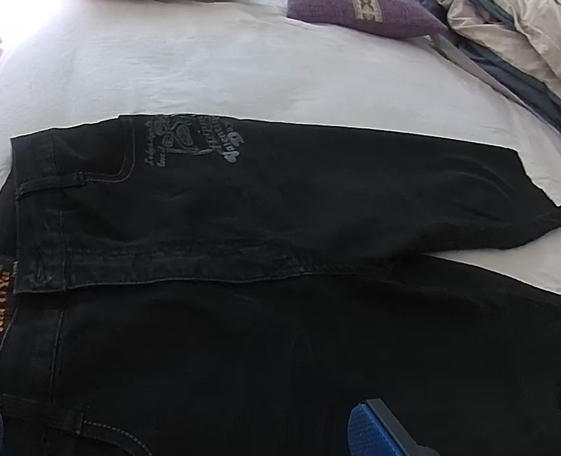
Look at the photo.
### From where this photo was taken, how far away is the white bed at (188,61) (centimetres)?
Approximately 57.6 cm.

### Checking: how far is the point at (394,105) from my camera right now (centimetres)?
Approximately 66.5 cm.

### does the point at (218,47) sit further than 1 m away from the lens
no

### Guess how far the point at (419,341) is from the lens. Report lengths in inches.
Maybe 12.7 in.

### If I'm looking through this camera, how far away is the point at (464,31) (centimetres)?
It's 101.2 cm away.

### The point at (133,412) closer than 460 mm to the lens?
yes

